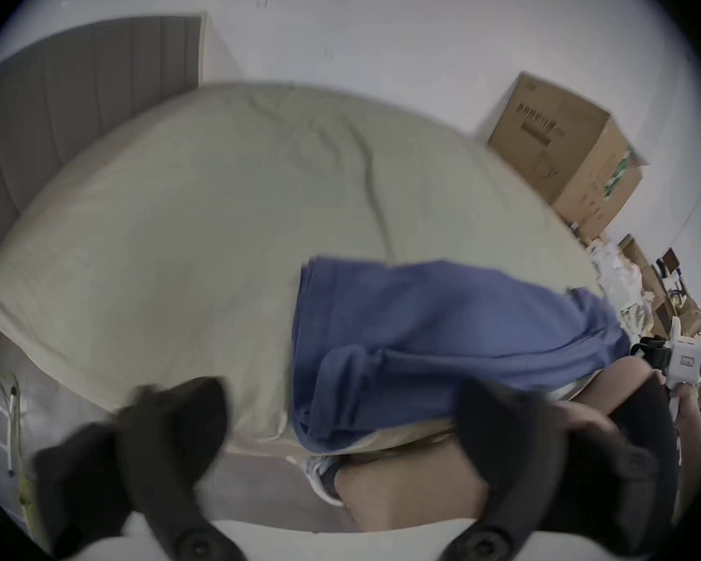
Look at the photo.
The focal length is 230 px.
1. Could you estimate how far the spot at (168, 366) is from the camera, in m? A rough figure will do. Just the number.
0.13
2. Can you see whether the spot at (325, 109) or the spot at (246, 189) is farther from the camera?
spot at (325, 109)
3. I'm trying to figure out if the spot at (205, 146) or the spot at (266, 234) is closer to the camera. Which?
spot at (266, 234)
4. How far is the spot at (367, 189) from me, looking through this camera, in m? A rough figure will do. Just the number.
0.32
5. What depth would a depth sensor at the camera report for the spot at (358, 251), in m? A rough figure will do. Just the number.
0.24
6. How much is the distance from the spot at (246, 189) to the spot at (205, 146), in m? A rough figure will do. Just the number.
0.18
